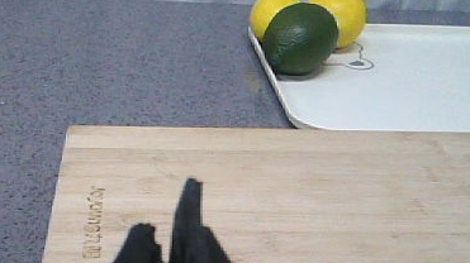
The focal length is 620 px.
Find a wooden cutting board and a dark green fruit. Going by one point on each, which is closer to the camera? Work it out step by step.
Wooden cutting board: at (335, 220), depth ≈ 38.6 cm
Dark green fruit: at (300, 36), depth ≈ 58.6 cm
Depths: 38.6 < 58.6
Closer to the camera: wooden cutting board
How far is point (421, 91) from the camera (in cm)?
60.4
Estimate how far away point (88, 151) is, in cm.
44.3
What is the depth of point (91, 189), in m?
0.40
